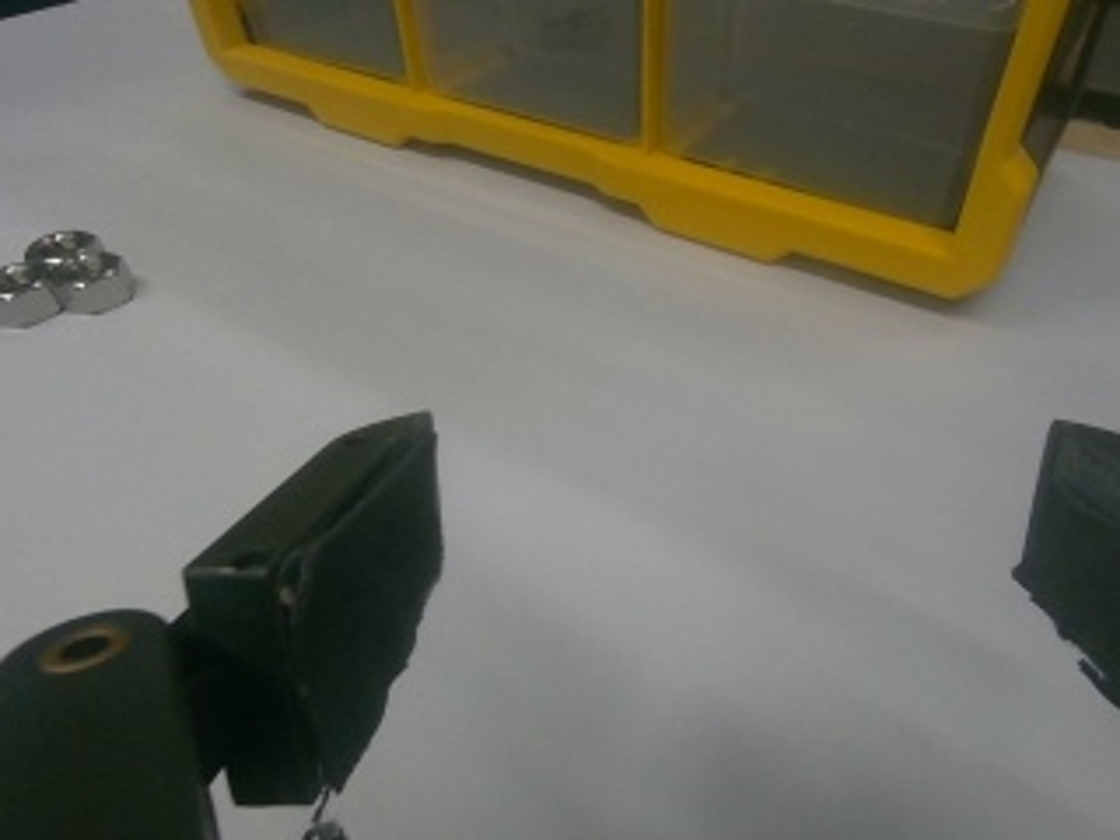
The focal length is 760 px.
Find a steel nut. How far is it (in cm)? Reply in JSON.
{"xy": [15, 299], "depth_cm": 24.8}
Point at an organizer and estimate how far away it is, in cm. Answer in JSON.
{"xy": [813, 131], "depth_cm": 25.8}
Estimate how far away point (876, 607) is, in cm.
18.0
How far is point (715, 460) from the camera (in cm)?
21.3
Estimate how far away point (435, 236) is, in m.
0.30
